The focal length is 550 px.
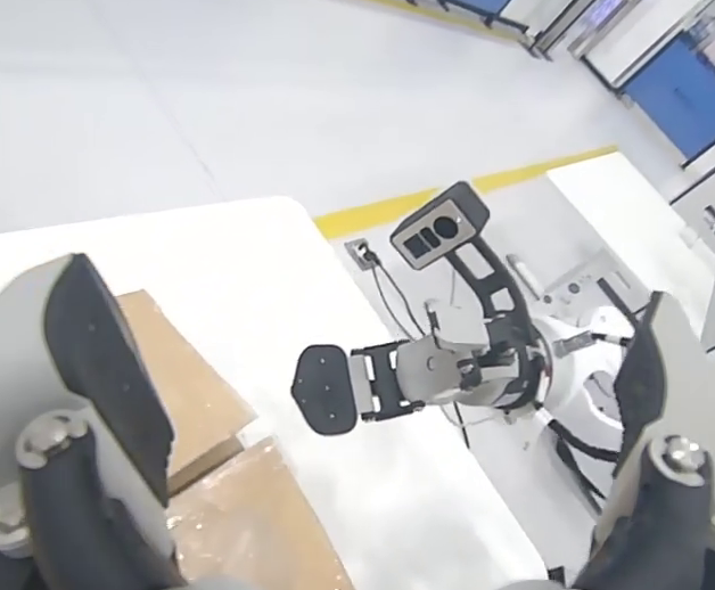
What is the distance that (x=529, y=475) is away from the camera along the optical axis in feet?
6.056

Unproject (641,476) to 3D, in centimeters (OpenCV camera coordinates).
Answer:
(4.0, 2.6, 7.6)

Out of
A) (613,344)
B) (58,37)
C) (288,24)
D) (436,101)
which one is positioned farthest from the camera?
(436,101)

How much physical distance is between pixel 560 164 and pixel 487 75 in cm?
89.6

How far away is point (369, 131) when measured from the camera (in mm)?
2488

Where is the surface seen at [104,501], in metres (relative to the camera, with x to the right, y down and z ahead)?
(-0.035, 0.029, 0.076)

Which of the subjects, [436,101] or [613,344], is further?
[436,101]

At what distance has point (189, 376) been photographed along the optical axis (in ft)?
1.101

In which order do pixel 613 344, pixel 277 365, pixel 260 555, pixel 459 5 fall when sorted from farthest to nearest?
pixel 459 5, pixel 277 365, pixel 613 344, pixel 260 555

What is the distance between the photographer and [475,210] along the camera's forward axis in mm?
369

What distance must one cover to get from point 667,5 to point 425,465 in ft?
22.091

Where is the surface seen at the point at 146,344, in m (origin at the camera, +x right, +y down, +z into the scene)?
(-0.127, 0.030, 0.332)

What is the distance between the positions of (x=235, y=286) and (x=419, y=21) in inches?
151.25

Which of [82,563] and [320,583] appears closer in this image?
[82,563]

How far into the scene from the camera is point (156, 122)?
5.576ft

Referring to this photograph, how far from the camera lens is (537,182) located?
3368mm

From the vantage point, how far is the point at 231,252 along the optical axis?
0.649 metres

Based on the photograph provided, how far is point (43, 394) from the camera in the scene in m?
0.081

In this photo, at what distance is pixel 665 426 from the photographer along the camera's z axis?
3.16 inches

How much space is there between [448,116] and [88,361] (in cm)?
327.8

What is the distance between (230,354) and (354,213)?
1530mm

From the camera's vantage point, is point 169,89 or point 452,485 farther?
point 169,89

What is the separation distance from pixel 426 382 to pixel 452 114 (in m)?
3.117
